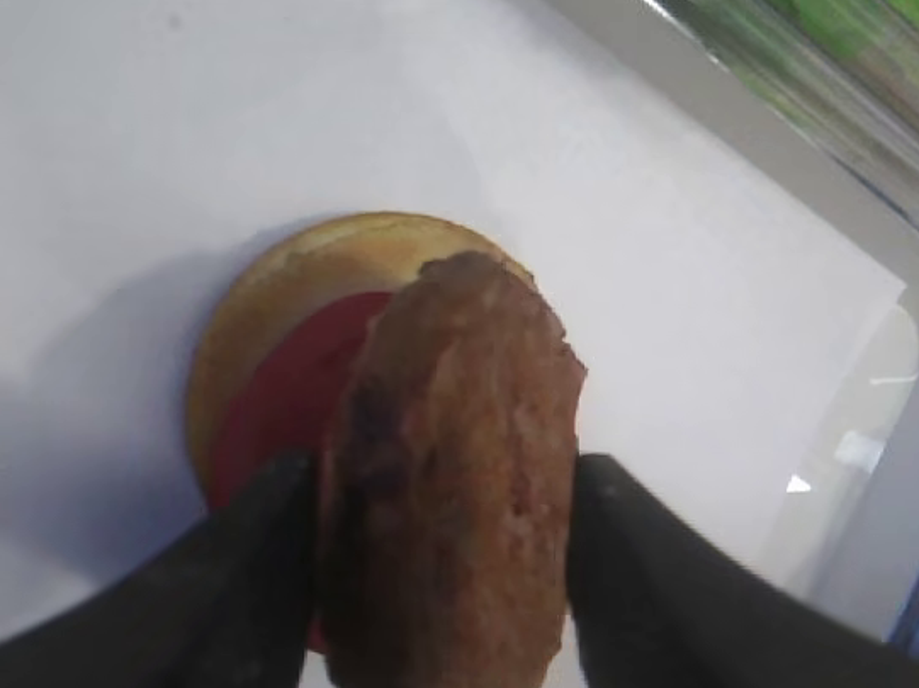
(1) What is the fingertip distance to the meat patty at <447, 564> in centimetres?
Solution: Roughly 2.0 cm
